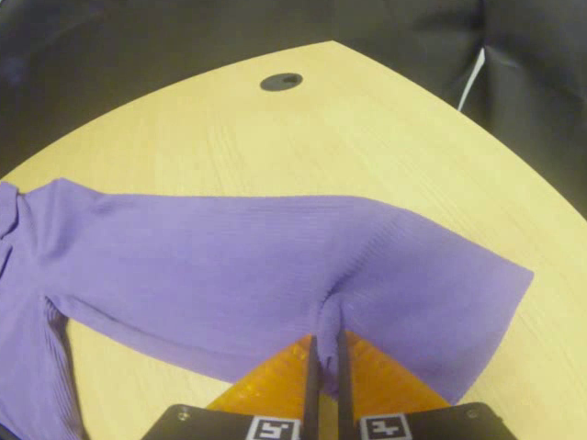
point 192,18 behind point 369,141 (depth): 11.3 cm
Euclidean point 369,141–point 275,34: 35.6 cm
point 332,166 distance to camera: 21.4 cm
